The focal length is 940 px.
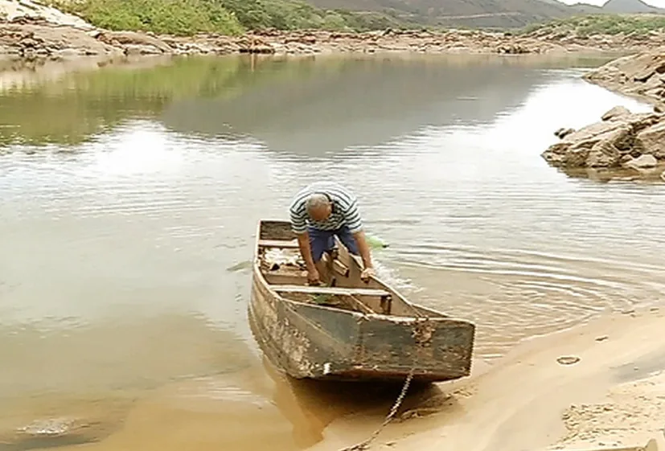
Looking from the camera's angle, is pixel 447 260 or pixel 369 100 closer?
pixel 447 260

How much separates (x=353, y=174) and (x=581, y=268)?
7025 mm

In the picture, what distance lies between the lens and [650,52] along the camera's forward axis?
1821 inches

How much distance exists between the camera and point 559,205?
15.6 meters

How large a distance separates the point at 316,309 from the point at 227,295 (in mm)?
3698

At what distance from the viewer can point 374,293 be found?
7652mm

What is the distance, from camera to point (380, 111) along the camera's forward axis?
96.8ft

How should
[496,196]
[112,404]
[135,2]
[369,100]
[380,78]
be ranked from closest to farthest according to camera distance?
[112,404] → [496,196] → [369,100] → [380,78] → [135,2]

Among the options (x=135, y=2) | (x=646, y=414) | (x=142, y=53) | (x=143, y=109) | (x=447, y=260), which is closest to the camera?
(x=646, y=414)

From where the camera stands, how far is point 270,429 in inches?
286

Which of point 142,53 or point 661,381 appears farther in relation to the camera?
point 142,53

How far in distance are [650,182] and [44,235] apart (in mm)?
11080

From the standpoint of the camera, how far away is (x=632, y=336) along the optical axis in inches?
342

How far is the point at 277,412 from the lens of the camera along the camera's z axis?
24.8ft

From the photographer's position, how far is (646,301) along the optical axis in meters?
10.2

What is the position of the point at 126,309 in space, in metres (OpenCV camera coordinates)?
(-2.20, 0.89, 10.07)

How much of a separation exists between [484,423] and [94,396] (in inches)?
127

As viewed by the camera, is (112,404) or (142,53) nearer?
(112,404)

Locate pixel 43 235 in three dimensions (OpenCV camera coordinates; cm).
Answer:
(-394, 13, 1286)

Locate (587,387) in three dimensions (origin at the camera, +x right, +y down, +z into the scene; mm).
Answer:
(1997, 1273, 7395)

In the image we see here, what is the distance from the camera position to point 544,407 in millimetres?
7043

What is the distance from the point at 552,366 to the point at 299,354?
226cm

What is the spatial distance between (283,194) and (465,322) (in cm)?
954
